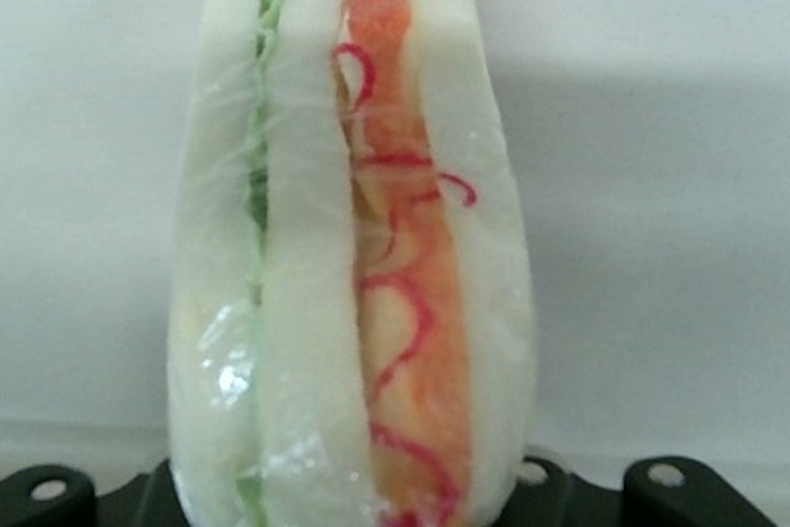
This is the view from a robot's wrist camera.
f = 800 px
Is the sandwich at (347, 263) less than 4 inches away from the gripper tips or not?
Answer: yes
